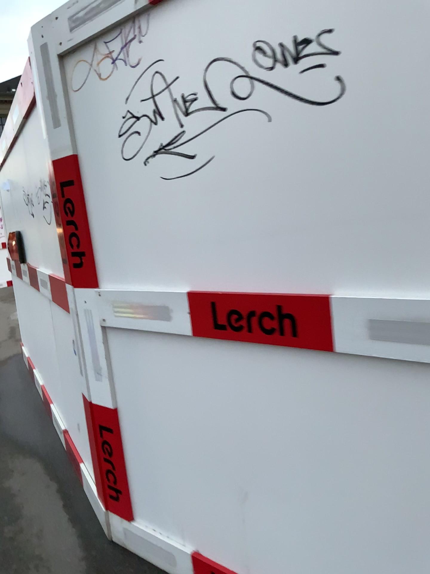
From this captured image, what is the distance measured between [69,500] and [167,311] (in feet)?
4.87

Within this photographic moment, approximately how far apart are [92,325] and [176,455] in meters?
0.60

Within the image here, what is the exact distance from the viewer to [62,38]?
1.68m

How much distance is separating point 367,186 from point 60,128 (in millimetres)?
1246

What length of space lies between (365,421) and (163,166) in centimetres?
95

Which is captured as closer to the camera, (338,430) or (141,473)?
(338,430)

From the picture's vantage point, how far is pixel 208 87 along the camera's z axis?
1328 millimetres

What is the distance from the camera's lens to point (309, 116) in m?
1.15

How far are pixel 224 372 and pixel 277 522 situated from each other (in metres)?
0.49

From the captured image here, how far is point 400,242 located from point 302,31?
1.79 ft

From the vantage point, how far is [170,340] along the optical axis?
1.64 meters

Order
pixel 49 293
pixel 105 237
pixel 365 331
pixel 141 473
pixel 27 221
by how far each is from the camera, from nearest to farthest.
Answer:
pixel 365 331 → pixel 105 237 → pixel 141 473 → pixel 49 293 → pixel 27 221

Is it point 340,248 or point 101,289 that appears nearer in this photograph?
point 340,248

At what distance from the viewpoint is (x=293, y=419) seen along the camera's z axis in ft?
4.45

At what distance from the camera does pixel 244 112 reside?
1267 mm

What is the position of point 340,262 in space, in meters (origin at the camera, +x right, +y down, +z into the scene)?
(0.31, -0.05, 1.17)

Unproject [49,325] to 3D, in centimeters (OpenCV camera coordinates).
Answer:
(-99, 27, 284)

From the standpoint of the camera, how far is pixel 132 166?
1599 millimetres

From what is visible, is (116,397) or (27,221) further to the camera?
(27,221)

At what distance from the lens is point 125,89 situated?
1.55 m

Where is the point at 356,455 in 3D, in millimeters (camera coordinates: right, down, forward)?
(373, 458, 1248)

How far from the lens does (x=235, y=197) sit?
134 cm

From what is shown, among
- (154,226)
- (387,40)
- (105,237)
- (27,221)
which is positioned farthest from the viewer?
(27,221)
